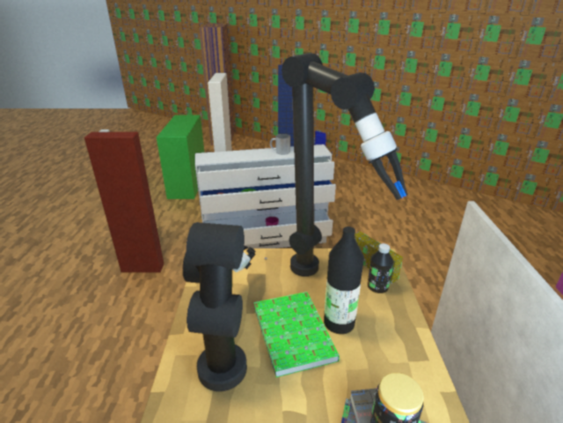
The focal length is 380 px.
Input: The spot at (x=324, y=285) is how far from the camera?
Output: 1204 millimetres
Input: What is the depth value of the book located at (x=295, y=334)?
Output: 1008 millimetres
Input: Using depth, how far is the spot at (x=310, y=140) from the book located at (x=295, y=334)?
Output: 523 millimetres
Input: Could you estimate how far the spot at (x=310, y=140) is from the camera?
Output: 1045 millimetres
